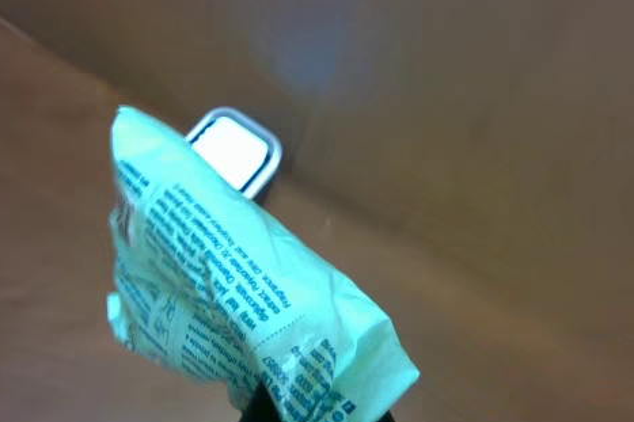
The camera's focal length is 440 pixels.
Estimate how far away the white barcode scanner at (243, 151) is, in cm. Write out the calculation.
Actual size ≈ 9.2 cm
Endpoints: (205, 115), (271, 178)
Apparent size = √((271 - 205)² + (178 - 115)²) = 91 px
Distance from the camera = focal length · actual size / apparent size = 440 · 9.2 / 91 = 44.5 cm
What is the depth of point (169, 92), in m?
0.515
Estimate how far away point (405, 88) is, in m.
0.388
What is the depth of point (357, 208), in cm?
52.7
